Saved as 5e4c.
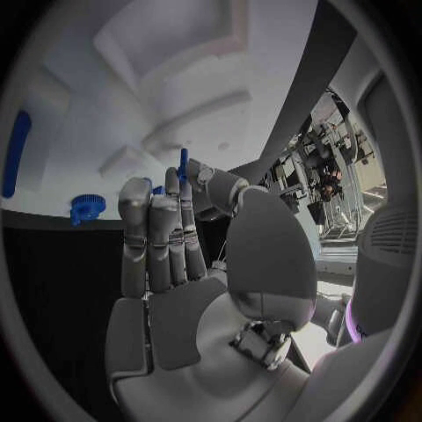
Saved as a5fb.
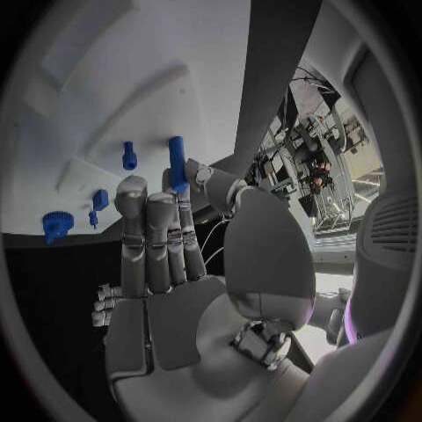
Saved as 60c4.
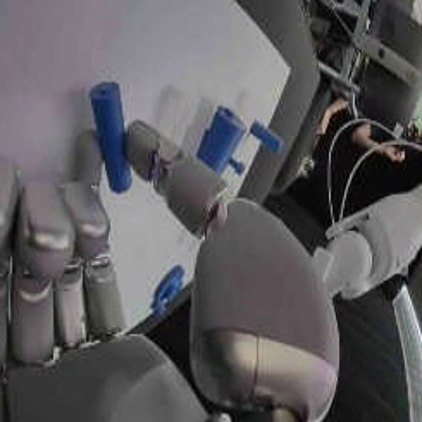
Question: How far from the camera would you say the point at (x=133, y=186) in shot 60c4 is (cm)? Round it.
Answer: 16 centimeters

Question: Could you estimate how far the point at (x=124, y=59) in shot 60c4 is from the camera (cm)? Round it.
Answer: 10 centimeters

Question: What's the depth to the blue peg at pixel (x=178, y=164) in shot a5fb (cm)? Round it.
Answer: 11 centimeters

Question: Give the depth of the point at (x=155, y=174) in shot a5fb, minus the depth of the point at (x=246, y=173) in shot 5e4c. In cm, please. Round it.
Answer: -15 centimeters

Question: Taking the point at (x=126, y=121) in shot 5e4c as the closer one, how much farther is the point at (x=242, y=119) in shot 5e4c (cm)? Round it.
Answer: 4 centimeters

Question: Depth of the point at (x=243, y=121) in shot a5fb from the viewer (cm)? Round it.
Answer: 14 centimeters

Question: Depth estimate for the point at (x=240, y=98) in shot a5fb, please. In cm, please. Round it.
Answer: 10 centimeters

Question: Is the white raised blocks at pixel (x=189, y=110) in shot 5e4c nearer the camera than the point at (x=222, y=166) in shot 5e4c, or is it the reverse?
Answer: The white raised blocks at pixel (x=189, y=110) in shot 5e4c

